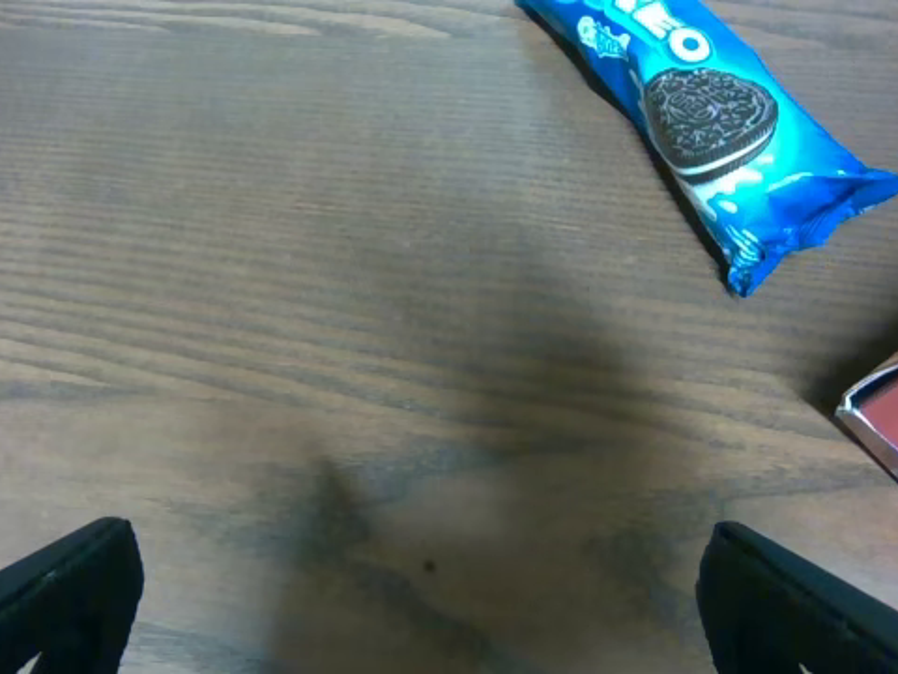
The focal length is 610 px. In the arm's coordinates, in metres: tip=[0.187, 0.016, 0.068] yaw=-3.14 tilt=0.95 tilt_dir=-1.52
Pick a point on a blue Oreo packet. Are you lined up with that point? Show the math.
Blue Oreo packet: at (773, 184)
Going straight down, the gripper lands at: (427, 599)
Offset right in the picture ≈ 0.106 m
Offset up in the picture ≈ 0.113 m
Picture right, in the arm's axes = (cos(yaw), sin(yaw)) = (cos(-3.14), sin(-3.14)) = (-1.000, -0.002)
Picture up, in the arm's axes = (-sin(yaw), cos(yaw)) = (0.002, -1.000)
Move = offset right × picture right + offset up × picture up = 0.106 × (-1.000, -0.002) + 0.113 × (0.002, -1.000) = (-0.106, -0.113) m
Goal = tip + move = (0.187, 0.016) + (-0.106, -0.113) = (0.081, -0.097) m
Length of the move = √((-0.106)² + (-0.113)²) = 0.155 m
Lined up (within 0.02 m)? 0.155 ≥ 0.02, so no
